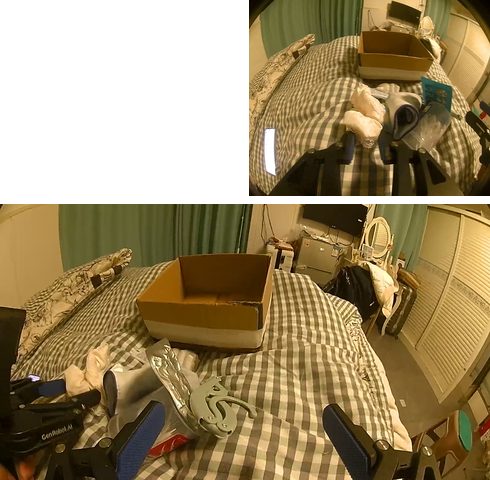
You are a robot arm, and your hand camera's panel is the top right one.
Prompt: Is the bed at (309,93) further away from the camera than point (334,36)?
Response: No.

Prompt: Which is more close to camera, point (325,152) or the cardboard box at (393,60)?
Response: Depth-wise, of point (325,152) and the cardboard box at (393,60), the nearer is point (325,152).

Prompt: From where the camera is, is point (415,158) the more distant one compared to point (431,112)?
Response: No.

Prompt: How far does point (337,101) lie from the point of view of this shot?
Response: The depth of point (337,101) is 6.7 in.

Prompt: From this vantage point, how far off is point (422,41)?
Response: From the lens, point (422,41) is about 33.7 in away.

